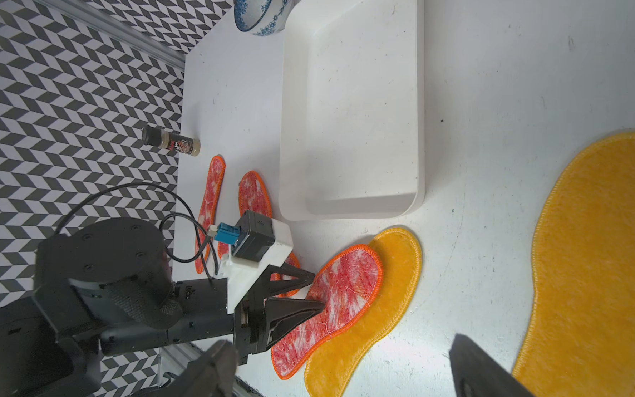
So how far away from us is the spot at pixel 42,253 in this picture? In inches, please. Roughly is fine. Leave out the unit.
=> 7
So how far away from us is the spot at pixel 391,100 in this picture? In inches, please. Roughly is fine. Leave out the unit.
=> 10
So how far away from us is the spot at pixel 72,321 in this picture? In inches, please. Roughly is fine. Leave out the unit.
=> 7
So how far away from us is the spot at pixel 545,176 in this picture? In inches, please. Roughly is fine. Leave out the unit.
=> 7
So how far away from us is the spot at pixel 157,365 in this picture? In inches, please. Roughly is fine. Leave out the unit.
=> 26
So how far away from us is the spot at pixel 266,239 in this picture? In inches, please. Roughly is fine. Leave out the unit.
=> 8
